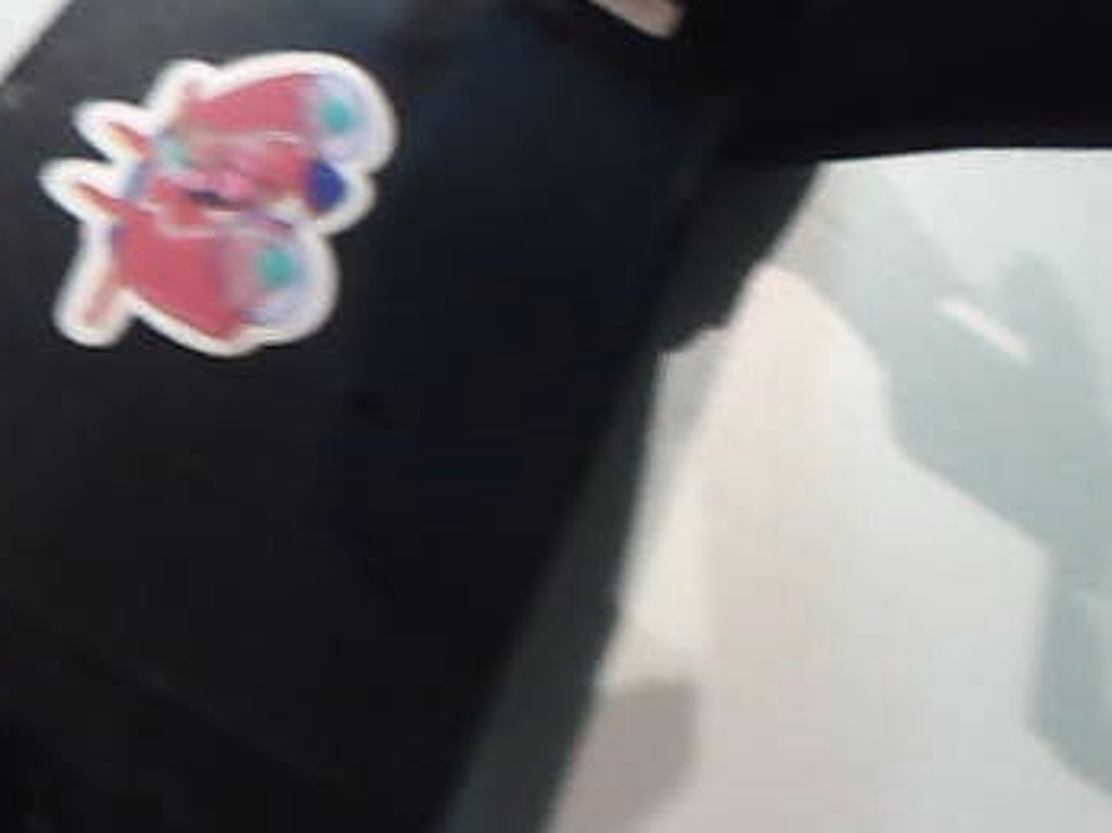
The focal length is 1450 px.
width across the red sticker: 3.4 centimeters
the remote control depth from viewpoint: 15.5 centimeters
